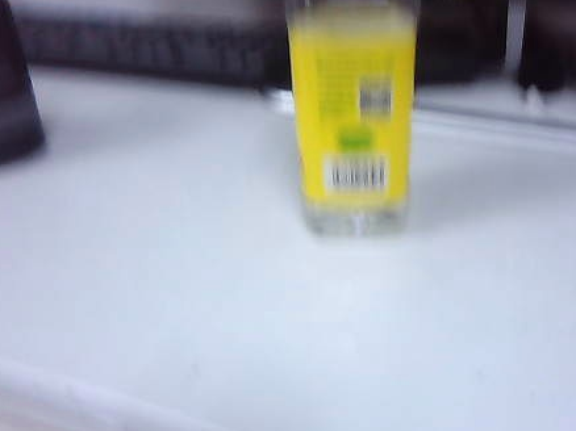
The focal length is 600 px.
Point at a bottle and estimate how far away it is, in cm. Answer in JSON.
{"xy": [351, 93], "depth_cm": 26.7}
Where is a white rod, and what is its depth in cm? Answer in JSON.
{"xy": [546, 137], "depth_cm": 42.0}
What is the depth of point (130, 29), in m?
0.55
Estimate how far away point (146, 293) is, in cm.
27.1
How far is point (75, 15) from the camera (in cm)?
61.3
